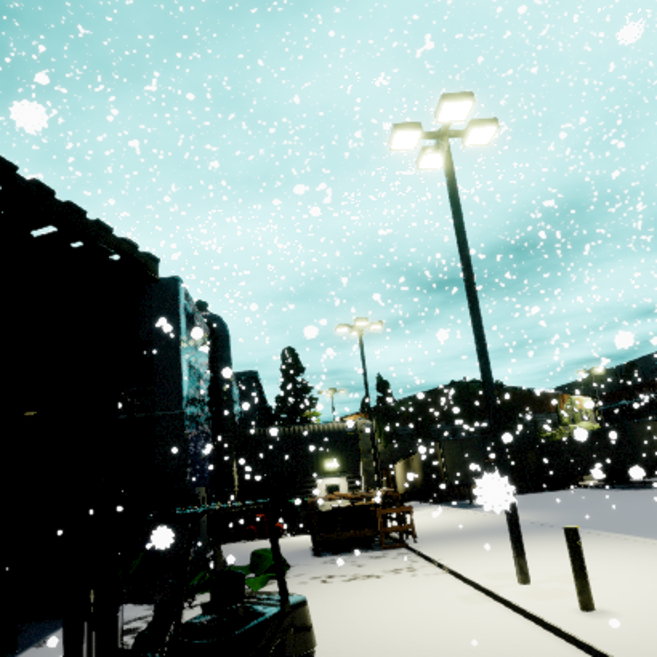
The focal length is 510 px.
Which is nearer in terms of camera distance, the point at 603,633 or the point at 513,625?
the point at 603,633

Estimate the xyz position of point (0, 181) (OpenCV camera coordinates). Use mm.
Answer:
(-2028, -894, 3144)

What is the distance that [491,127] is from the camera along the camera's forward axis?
1207 cm

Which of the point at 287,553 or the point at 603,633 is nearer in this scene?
the point at 603,633

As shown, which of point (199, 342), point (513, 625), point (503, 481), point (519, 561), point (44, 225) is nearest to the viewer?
point (503, 481)

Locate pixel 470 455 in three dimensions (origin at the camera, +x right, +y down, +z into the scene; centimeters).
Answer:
(858, 787, 3127)

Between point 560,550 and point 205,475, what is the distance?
585 inches

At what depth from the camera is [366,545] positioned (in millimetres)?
16683

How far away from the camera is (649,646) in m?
5.93

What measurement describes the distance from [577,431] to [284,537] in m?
19.8

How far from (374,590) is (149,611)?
192 inches

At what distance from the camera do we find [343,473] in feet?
83.1

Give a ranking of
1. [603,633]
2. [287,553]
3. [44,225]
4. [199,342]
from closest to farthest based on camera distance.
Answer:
[44,225], [603,633], [287,553], [199,342]

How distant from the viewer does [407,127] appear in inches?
466

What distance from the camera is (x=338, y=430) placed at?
84.9 feet

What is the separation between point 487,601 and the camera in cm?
908

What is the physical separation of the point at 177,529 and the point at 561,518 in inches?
608

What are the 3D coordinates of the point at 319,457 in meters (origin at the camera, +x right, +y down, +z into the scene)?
(-0.50, 6.53, 25.41)

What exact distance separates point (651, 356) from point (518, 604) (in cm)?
5003

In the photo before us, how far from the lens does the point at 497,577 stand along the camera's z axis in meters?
10.2

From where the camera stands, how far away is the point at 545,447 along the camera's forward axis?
141ft

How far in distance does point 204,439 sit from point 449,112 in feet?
55.9

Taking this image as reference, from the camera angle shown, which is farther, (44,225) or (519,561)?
(519,561)
